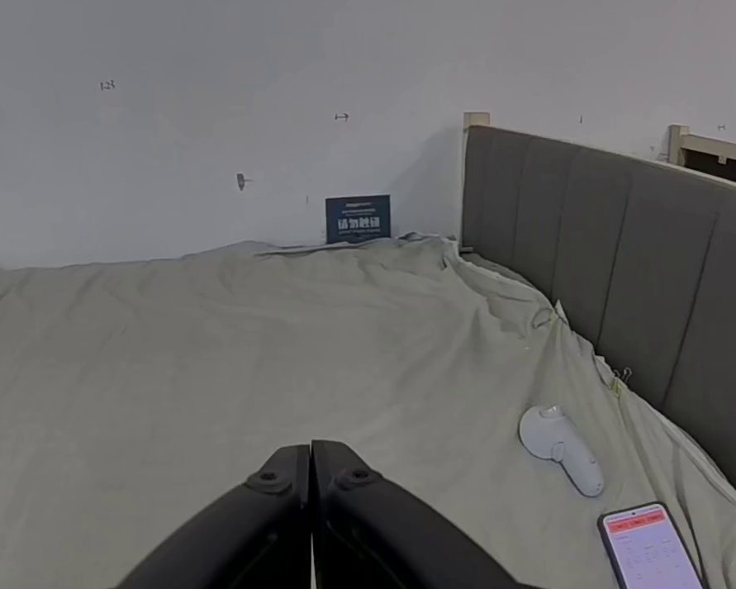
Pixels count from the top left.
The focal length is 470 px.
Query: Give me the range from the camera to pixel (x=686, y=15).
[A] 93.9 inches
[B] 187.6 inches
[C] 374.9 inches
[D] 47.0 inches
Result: D
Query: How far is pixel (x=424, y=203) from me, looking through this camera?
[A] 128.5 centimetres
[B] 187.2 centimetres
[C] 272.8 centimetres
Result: A
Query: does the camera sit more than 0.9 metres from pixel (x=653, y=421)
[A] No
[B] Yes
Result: A
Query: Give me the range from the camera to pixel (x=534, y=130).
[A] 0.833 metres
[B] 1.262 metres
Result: B
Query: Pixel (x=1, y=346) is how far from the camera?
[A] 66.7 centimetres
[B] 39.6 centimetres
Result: A
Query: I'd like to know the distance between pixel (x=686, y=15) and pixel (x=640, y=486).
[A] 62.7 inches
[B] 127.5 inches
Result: A
